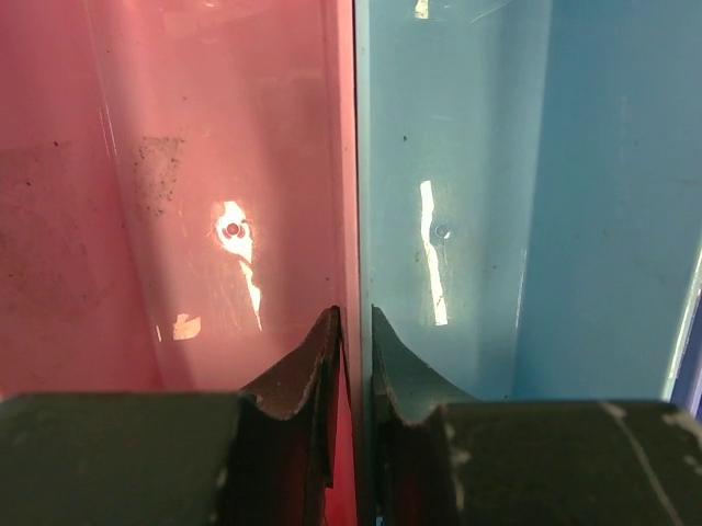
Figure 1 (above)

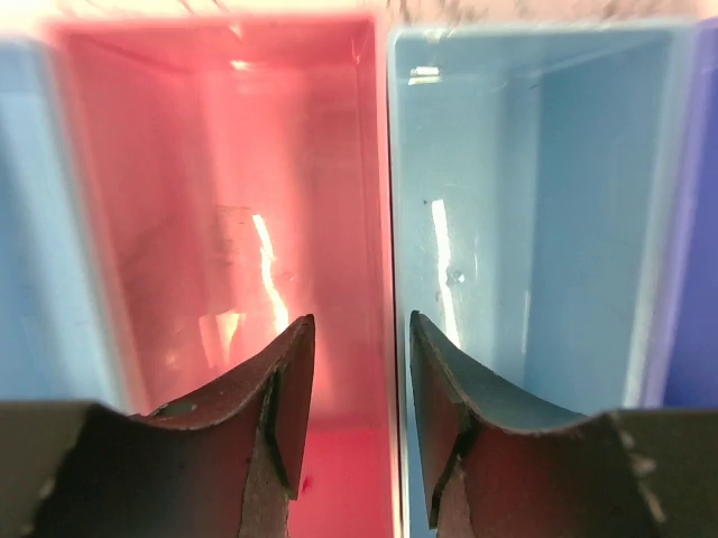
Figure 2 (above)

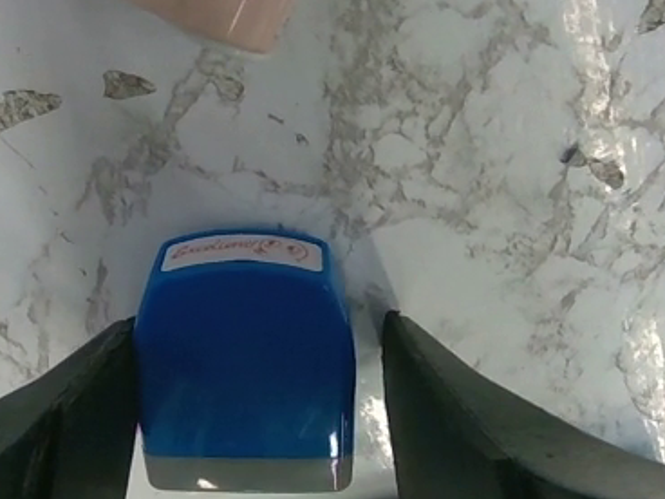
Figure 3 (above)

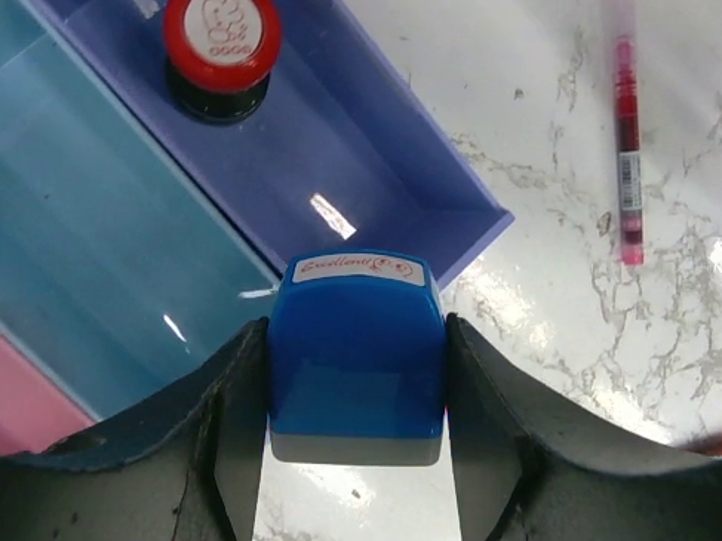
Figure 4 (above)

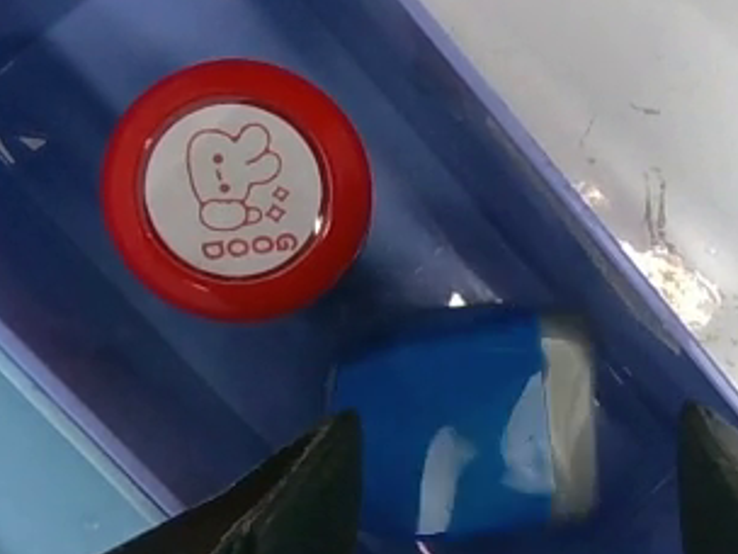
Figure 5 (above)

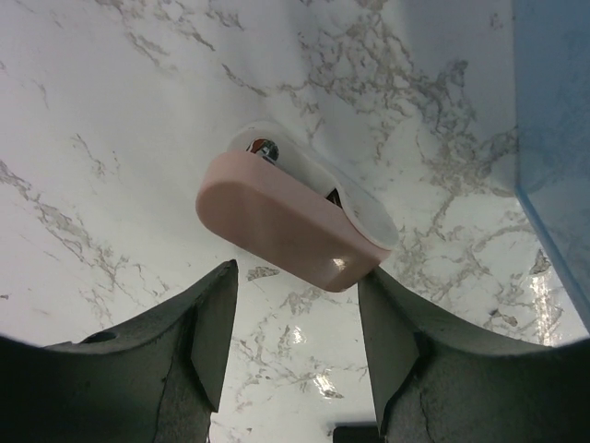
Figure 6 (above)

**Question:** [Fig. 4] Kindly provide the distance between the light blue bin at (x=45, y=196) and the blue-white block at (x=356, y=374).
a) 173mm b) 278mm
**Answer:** a) 173mm

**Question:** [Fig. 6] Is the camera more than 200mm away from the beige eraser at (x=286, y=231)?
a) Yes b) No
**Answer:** b) No

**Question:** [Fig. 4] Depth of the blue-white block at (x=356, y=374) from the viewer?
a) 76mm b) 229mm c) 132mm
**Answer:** c) 132mm

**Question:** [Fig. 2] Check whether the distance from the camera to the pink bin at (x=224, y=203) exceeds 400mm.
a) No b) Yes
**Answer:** a) No

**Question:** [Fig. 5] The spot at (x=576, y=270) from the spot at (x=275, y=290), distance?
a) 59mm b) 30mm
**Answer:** a) 59mm

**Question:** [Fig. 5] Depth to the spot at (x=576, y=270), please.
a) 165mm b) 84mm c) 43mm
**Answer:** a) 165mm

